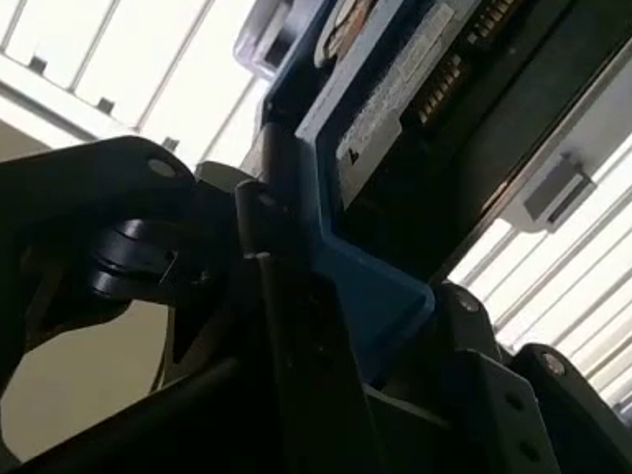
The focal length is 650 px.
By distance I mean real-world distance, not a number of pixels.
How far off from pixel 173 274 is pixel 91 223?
1.7cm

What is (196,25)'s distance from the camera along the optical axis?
12.96 inches

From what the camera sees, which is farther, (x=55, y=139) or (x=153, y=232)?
(x=55, y=139)

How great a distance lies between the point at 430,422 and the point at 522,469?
0.051 ft

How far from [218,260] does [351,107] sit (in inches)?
2.23

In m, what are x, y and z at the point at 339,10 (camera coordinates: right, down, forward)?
(0.007, -0.071, 0.202)

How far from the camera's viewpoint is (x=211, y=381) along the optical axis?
0.268ft

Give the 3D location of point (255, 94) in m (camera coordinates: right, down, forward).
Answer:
(-0.032, -0.077, 0.348)

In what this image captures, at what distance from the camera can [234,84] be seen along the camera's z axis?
0.346 m

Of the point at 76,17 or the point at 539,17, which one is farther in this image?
the point at 76,17

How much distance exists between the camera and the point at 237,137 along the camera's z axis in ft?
1.183

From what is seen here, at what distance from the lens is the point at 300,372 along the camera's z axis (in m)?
0.078

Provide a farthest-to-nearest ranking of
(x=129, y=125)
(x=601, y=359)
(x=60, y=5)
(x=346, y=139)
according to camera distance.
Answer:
1. (x=601, y=359)
2. (x=129, y=125)
3. (x=60, y=5)
4. (x=346, y=139)

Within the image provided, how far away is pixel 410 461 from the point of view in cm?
8.5

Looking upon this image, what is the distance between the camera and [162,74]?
1.124 ft

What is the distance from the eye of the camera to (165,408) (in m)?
0.075

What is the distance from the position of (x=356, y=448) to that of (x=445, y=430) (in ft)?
0.086

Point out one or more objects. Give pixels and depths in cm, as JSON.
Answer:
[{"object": "disk", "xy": [441, 55], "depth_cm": 12.0}]
